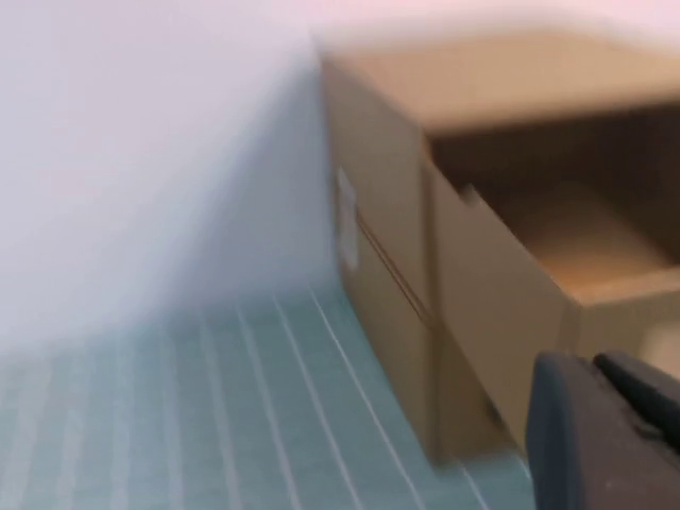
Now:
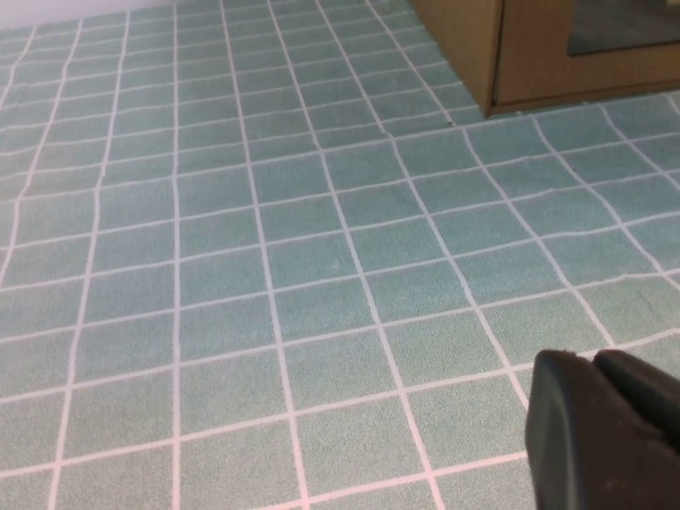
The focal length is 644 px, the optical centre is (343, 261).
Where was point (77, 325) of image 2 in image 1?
out of view
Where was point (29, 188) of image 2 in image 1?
out of view
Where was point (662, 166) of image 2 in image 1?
out of view
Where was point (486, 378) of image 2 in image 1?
out of view
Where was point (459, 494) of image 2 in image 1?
out of view
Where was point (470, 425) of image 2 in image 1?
out of view
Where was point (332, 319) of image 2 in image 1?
out of view
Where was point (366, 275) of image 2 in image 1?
out of view
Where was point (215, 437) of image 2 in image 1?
out of view
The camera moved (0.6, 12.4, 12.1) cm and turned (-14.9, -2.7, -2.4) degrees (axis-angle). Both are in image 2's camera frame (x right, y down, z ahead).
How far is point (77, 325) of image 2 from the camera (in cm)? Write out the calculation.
Same point in image 1: out of view, so can't triangulate
Depth by eye ≈ 26.4 cm
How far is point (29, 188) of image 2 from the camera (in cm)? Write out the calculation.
Same point in image 1: out of view, so can't triangulate
Depth by eye ≈ 35.9 cm
